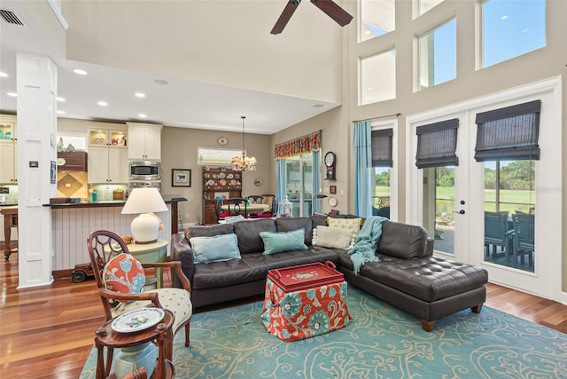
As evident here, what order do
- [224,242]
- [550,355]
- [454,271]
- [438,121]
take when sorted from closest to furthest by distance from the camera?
[550,355] → [454,271] → [224,242] → [438,121]

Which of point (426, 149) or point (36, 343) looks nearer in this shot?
point (36, 343)

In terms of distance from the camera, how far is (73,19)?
3.49 m

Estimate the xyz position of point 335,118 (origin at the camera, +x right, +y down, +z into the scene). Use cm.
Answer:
(112, -153, 567)

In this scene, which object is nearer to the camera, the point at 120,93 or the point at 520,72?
the point at 520,72

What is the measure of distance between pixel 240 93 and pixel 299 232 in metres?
2.79

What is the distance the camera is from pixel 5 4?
94.0 inches

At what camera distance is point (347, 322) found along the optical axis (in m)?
2.41

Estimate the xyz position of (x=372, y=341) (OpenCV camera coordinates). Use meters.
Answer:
(0.73, 1.25, 2.16)

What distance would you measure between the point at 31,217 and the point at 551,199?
620 centimetres

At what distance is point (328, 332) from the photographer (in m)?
2.28

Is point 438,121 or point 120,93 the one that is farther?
point 120,93

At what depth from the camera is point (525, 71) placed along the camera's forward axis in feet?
10.1

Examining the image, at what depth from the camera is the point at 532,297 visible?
3.02m

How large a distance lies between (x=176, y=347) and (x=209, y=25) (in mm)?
4461

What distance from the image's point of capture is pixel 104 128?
6547 mm

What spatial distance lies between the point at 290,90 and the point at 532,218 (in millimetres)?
4002

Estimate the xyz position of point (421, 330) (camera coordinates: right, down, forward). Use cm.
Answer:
(122, 125, 232)

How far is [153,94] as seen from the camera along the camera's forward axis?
15.9 ft

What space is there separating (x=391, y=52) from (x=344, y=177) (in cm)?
248

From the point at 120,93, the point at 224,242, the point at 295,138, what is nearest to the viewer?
the point at 224,242

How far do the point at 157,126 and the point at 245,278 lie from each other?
224 inches

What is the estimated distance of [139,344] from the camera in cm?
132
